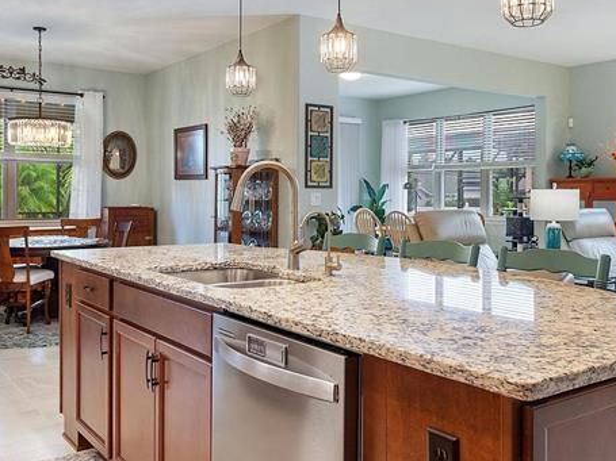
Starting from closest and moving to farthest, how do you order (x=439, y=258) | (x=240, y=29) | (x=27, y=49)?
(x=439, y=258), (x=240, y=29), (x=27, y=49)

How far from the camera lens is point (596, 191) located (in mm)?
7334

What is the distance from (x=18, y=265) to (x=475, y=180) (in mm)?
5929

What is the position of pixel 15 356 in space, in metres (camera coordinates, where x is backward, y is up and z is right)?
(-4.70, -0.87, -2.05)

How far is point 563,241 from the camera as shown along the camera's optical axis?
256 inches

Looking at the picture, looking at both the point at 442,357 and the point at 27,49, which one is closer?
the point at 442,357

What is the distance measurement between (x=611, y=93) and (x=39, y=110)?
252 inches

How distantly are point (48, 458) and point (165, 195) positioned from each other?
205 inches

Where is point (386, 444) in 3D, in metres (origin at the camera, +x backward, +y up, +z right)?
(-1.38, -0.43, 0.16)

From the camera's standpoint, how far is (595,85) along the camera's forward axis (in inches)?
300

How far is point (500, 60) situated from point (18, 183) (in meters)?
5.62

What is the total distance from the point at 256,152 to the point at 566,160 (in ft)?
12.5

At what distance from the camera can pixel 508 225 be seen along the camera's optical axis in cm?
755

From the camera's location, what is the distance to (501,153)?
8796mm

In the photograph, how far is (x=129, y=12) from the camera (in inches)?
218

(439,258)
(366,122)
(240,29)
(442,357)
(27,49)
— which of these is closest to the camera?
(442,357)

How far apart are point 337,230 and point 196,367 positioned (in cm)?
229

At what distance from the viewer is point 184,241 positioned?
743cm

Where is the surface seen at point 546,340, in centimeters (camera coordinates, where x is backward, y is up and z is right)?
(-141, -23, 50)

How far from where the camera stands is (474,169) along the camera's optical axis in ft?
29.9

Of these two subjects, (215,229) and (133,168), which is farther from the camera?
(133,168)

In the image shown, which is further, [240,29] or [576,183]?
[576,183]

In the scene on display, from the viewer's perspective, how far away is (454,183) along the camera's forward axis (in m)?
9.45
